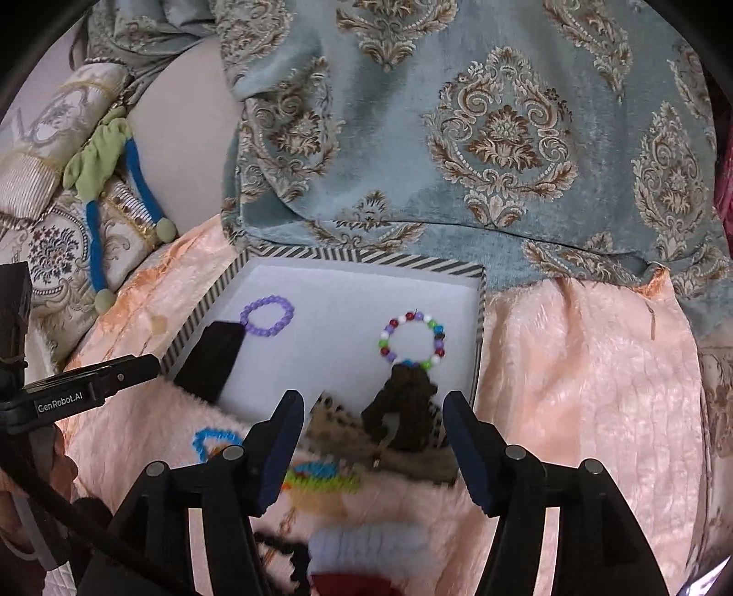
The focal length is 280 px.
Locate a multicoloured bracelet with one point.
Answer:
[412,342]

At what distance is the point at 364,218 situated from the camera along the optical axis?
392mm

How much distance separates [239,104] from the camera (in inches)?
14.54

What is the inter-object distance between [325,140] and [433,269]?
24.7cm

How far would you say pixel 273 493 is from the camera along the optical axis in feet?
0.231

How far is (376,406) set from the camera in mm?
221

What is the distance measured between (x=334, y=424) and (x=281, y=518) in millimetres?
97

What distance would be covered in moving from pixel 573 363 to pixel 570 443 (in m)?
0.079

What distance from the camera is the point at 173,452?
22.8 centimetres

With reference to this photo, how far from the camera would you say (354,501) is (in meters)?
0.192

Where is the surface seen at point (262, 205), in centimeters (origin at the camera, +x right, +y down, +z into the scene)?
(-18.3, -20.6, 43.1)

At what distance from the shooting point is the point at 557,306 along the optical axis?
0.888 ft

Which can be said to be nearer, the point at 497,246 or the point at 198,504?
the point at 198,504

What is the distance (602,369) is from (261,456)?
30.9cm

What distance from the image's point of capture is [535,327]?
252mm

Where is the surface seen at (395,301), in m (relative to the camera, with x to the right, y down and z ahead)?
(0.029, -0.027, 0.318)

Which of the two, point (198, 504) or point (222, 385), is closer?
point (198, 504)

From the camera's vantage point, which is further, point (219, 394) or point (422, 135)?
point (422, 135)
